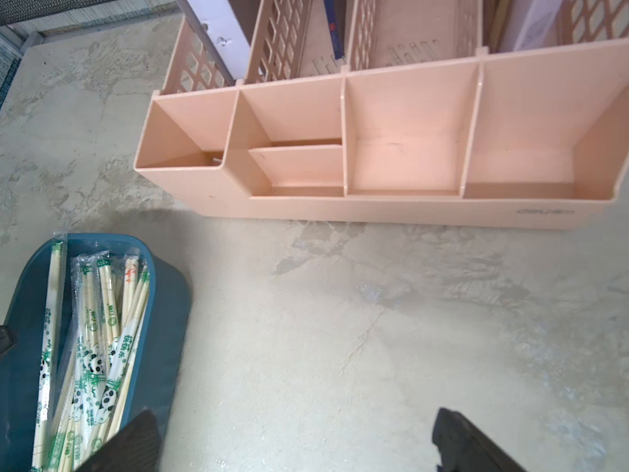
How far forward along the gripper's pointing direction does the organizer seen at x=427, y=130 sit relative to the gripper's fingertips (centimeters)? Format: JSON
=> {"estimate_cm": 19.1}
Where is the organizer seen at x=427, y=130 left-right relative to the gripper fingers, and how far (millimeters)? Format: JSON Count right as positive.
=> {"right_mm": 98}
